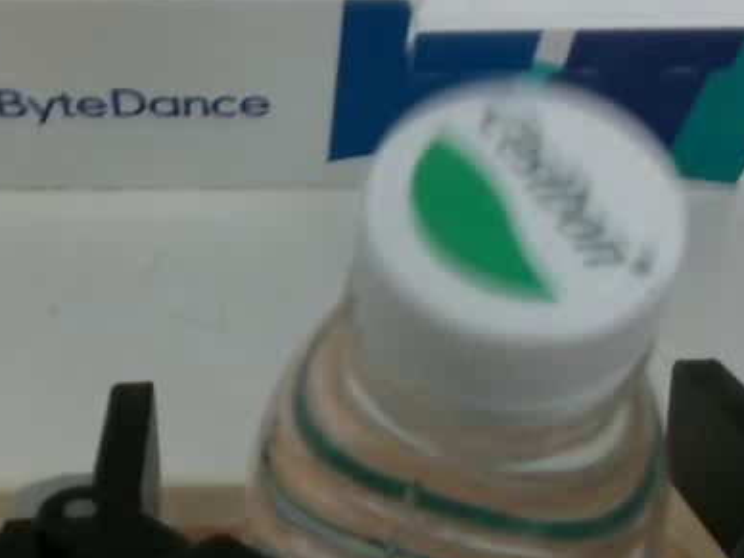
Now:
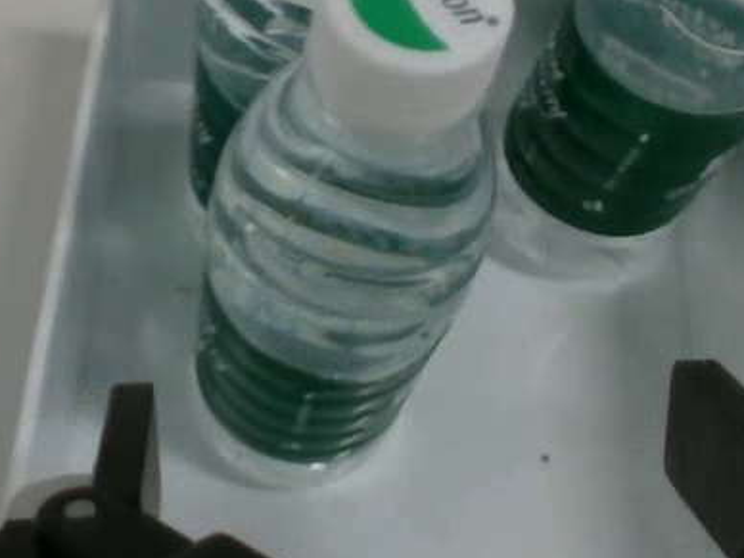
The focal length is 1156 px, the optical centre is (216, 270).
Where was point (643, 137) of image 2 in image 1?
out of view
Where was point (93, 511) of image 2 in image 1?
on the gripper
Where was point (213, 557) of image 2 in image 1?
on the gripper
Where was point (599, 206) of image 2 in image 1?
out of view
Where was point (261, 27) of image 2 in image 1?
out of view
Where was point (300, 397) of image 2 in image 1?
out of view
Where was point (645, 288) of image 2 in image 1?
out of view
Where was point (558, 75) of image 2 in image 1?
out of view
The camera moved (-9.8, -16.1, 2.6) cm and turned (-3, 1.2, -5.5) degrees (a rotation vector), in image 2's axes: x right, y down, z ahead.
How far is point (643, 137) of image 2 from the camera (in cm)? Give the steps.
Same point in image 1: out of view, so can't triangulate
Estimated depth: about 30.6 cm
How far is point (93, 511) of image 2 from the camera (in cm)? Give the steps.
Same point in image 1: it moves with the camera, so can't triangulate
Estimated depth: about 13.7 cm
